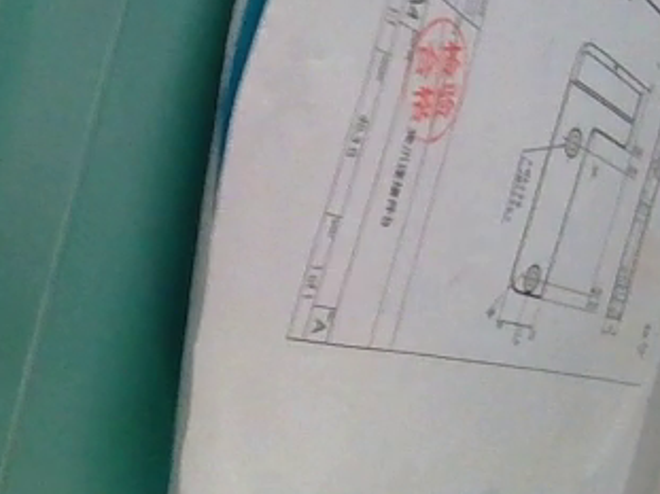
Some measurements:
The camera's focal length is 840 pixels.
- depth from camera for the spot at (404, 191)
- 6.9 in
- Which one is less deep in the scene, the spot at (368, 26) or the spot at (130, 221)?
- the spot at (130, 221)
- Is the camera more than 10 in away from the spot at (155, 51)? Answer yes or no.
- no
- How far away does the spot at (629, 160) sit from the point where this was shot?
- 9.8 in
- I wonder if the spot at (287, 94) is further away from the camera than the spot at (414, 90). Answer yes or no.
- no
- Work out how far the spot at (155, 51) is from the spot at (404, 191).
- 2.7 in
